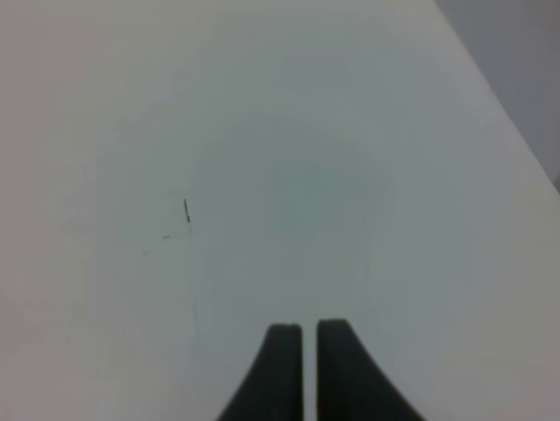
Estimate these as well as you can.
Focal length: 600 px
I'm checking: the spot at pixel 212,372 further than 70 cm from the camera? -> no
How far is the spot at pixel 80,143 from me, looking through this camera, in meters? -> about 0.473 m
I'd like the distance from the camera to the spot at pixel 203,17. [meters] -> about 0.579 m
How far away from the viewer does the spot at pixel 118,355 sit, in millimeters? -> about 366 mm
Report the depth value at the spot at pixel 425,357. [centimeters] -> about 36.6 cm
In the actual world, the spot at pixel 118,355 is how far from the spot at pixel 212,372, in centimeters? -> about 5.8 cm
